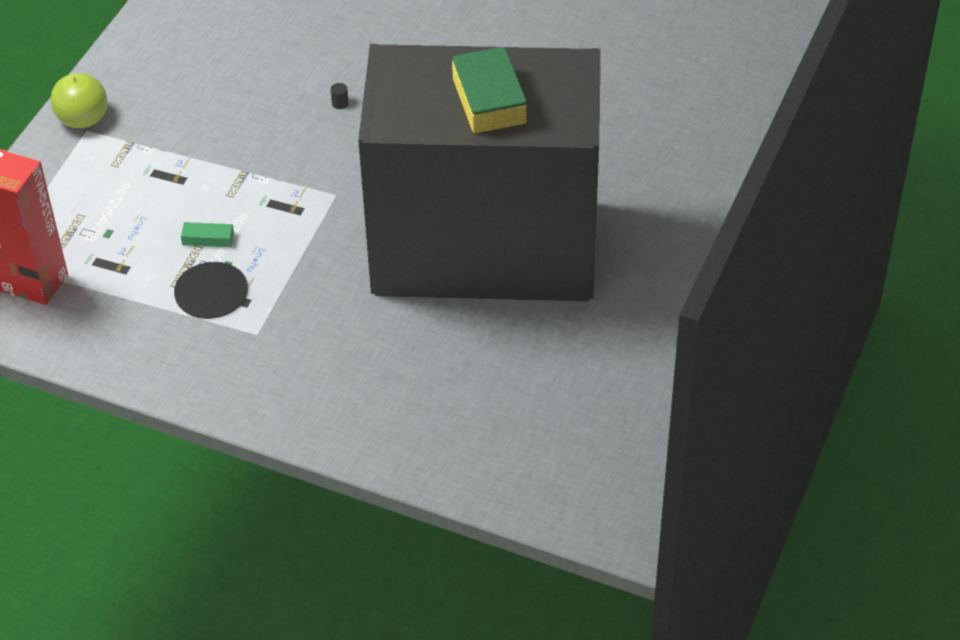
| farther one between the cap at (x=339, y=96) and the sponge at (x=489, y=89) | cap |
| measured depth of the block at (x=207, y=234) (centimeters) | 280 |
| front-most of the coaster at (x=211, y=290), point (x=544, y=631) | coaster at (x=211, y=290) |
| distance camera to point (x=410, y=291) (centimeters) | 274 |
